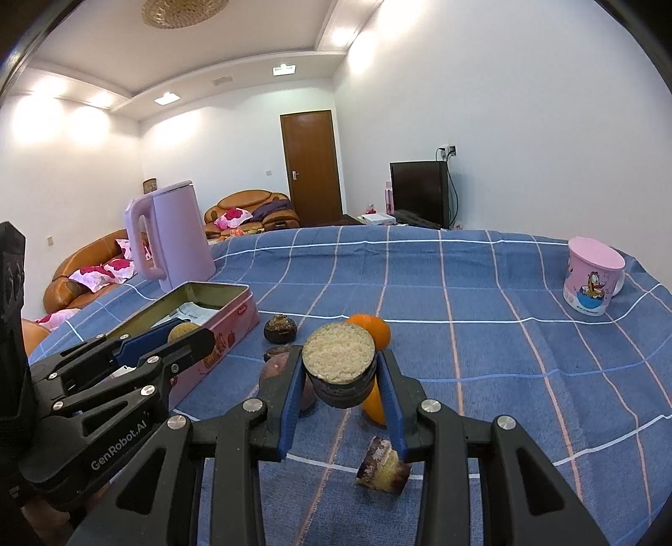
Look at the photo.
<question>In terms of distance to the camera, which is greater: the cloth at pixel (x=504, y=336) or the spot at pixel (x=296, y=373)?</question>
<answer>The cloth at pixel (x=504, y=336).</answer>
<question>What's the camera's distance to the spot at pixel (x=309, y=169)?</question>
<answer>406 centimeters.</answer>
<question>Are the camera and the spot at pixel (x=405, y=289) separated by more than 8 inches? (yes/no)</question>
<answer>Yes.</answer>
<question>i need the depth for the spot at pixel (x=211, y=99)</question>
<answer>313 centimeters.</answer>
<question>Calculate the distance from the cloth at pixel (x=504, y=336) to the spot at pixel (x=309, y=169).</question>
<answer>442 centimeters.</answer>
